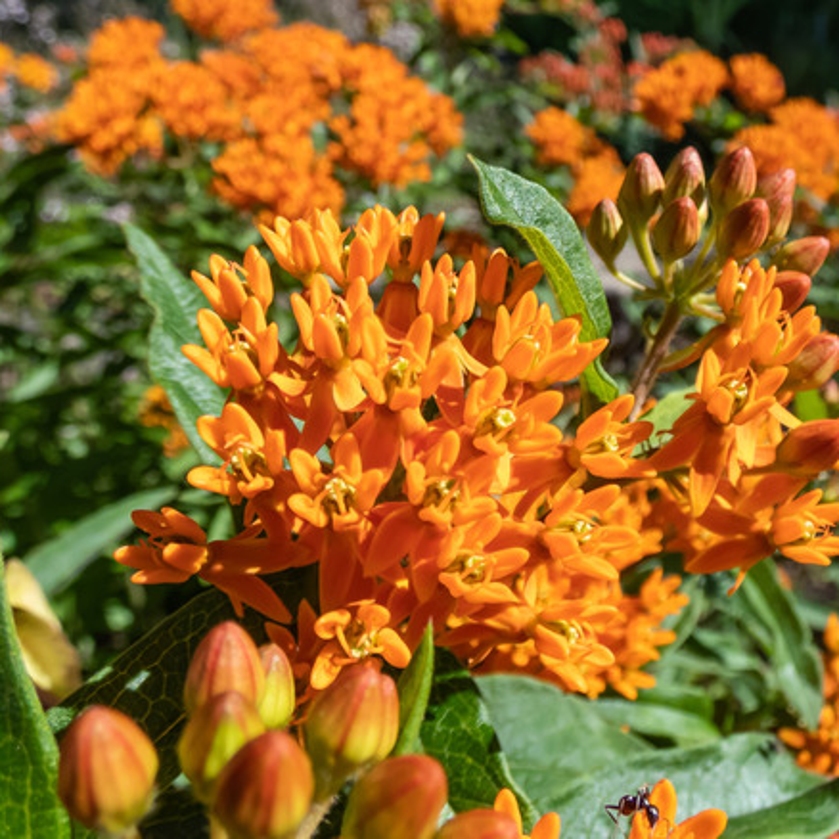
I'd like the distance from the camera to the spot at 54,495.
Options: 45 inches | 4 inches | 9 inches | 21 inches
9 inches
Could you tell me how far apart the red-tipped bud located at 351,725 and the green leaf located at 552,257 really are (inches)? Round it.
2 inches
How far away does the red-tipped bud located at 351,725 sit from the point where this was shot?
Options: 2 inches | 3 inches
3 inches
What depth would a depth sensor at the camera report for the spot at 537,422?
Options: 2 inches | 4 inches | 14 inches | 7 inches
4 inches
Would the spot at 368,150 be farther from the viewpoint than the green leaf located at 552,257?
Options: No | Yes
Yes
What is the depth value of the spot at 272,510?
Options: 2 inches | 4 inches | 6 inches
4 inches
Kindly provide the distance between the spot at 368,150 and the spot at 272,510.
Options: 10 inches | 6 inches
6 inches
